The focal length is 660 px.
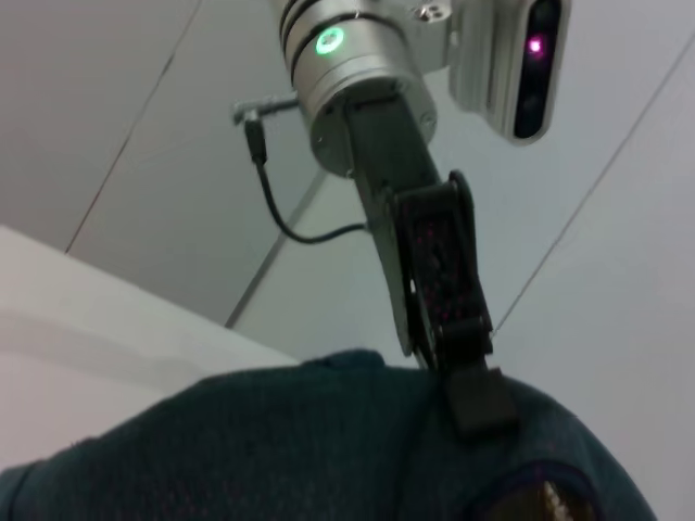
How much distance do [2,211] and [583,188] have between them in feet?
3.625

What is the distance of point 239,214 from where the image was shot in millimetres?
1381

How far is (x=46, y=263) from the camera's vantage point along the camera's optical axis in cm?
60.0

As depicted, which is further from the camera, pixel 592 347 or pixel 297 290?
pixel 297 290

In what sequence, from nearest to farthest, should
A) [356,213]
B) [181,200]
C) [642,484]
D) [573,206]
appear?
[642,484] → [573,206] → [356,213] → [181,200]

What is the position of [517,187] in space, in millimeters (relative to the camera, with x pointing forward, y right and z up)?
(700, 172, 81)

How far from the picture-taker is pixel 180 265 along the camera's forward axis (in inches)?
54.46

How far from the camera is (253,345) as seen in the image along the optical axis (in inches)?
28.54

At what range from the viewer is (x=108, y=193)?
1.316 meters

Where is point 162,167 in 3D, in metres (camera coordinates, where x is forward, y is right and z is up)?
(1.328, -0.388, 0.192)

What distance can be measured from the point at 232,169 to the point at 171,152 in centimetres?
12.5

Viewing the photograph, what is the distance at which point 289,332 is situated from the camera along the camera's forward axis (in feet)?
3.454

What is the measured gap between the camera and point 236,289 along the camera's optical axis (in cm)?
141.7

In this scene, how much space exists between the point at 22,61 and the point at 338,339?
821mm

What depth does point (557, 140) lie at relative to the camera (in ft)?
2.226

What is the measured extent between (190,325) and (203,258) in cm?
73.6

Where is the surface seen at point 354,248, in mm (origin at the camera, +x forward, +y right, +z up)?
(978, -1, 22)

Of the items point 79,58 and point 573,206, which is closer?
point 573,206

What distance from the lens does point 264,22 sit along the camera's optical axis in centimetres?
130.2

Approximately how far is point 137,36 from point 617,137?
0.977 meters

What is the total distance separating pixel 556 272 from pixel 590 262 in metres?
0.036

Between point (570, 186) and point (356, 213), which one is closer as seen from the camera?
point (570, 186)

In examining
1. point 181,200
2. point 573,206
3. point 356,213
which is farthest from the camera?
point 181,200
